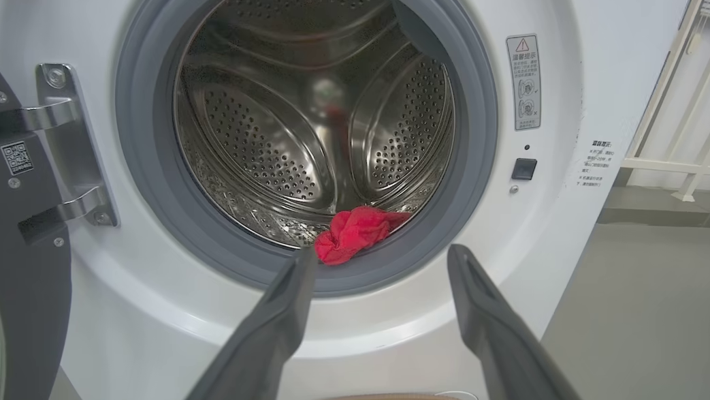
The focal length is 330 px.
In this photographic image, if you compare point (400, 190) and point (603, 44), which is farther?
point (400, 190)

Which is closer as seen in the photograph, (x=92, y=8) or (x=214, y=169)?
(x=92, y=8)

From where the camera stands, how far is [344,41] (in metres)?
0.579

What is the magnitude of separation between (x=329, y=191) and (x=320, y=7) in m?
0.335

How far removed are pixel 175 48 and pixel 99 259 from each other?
21.7cm

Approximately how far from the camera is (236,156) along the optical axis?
2.255 feet

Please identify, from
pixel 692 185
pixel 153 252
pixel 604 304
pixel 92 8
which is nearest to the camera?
pixel 92 8

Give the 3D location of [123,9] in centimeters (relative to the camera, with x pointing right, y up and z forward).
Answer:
(-17.0, 14.0, 25.8)

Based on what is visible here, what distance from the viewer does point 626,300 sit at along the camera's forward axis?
2.811 feet

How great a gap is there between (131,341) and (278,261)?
18.1cm

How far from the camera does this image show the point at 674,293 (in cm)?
89.2

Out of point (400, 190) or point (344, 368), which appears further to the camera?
point (400, 190)

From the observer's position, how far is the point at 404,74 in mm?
611

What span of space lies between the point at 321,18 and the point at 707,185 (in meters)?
1.971

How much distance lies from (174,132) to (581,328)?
932 millimetres

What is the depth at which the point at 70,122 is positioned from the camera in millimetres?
279

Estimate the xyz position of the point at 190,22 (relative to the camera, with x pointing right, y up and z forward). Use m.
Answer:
(-0.124, 0.134, 0.267)

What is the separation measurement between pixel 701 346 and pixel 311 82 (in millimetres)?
1110

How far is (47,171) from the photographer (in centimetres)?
26.3

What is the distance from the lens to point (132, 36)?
26.3cm

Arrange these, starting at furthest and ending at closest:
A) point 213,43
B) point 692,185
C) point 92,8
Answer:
point 692,185
point 213,43
point 92,8

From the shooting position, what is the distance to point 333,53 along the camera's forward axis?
59.2cm

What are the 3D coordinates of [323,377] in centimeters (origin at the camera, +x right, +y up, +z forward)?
(-4.1, -23.1, 41.4)
